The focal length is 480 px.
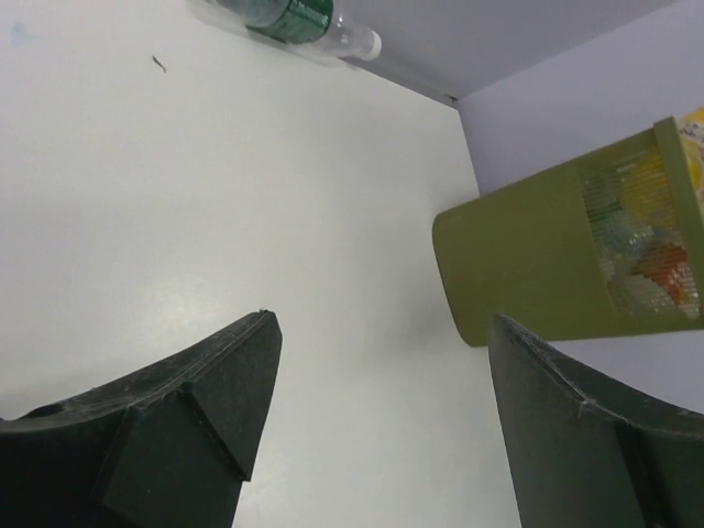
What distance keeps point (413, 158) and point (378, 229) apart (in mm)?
158

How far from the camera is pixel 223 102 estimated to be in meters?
0.400

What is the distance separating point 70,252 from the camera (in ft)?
0.928

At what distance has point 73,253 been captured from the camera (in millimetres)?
284

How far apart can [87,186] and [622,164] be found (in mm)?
494

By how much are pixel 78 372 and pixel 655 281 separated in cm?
53.1

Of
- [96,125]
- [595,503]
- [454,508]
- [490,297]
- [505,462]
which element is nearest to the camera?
[595,503]

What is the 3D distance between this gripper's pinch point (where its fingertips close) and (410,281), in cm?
42.4

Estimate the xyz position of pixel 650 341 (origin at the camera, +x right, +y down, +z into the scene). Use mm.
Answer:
(477, 124, 714)

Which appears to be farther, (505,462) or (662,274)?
(505,462)

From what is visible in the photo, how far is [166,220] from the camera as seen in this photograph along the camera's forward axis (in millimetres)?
335

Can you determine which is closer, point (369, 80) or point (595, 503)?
point (595, 503)

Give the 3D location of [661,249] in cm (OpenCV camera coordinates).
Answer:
(33.4, -1.6, 48.3)

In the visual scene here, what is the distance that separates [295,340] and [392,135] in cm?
32.9

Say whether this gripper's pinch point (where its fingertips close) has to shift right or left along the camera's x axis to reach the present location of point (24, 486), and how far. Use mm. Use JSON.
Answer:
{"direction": "left", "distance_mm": 46}

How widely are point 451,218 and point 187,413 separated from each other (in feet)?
1.852

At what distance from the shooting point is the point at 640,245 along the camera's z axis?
49.6 centimetres

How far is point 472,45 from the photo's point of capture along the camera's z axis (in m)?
0.673

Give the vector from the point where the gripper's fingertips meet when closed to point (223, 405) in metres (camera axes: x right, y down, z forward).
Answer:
(-0.038, 0.013, -0.042)

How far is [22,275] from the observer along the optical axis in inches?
10.32

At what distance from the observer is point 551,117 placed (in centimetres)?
76.8

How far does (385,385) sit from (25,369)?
0.310m

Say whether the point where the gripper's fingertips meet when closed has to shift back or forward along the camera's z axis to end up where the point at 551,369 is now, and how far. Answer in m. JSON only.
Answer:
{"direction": "back", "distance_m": 0.057}

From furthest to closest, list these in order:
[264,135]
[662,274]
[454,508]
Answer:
[454,508]
[662,274]
[264,135]

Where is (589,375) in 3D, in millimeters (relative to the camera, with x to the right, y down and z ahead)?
(46, 22, 89)

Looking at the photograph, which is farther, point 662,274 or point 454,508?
point 454,508

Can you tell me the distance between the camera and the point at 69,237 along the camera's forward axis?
11.22 inches
